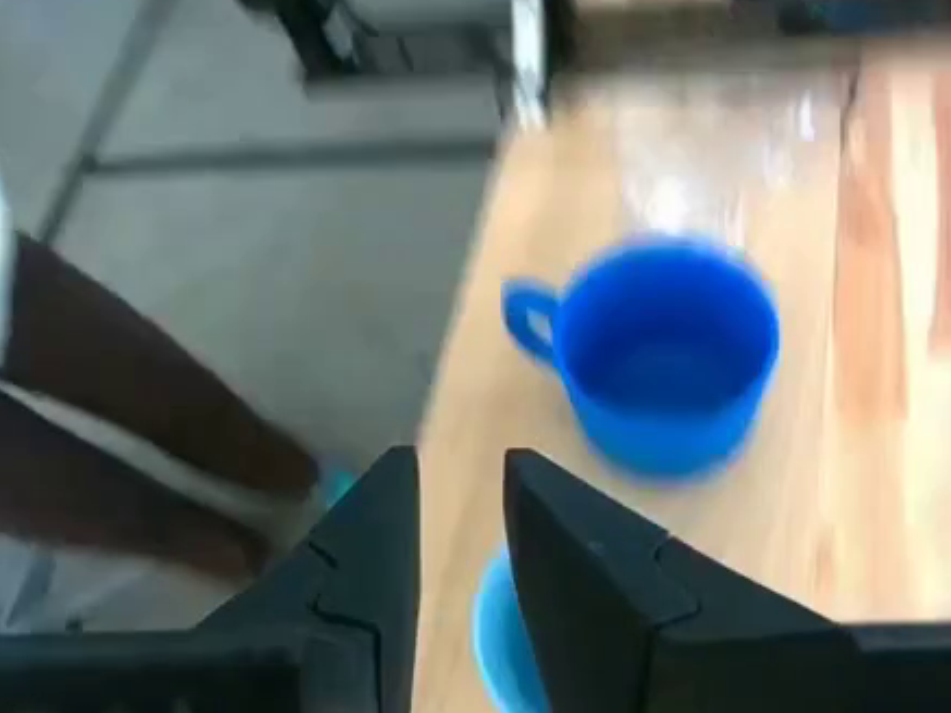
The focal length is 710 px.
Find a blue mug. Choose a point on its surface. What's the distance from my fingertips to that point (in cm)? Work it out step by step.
Where the fingertips would meet: at (479, 477), depth: about 10.9 cm
Blue mug: at (658, 335), depth: about 34.8 cm
Ahead = object depth - fingertip depth = 34.8 - 10.9 = 23.9 cm
Right of the fingertips: about 11.1 cm
Down from the fingertips: about -2.9 cm
Total distance = sqrt(ahead^2 + right^2 + down^2) = sqrt(23.9^2 + 11.1^2 + (-2.9)^2) = 26.5 cm
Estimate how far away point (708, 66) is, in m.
0.625
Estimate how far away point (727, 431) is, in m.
0.284
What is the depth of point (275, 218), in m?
1.884
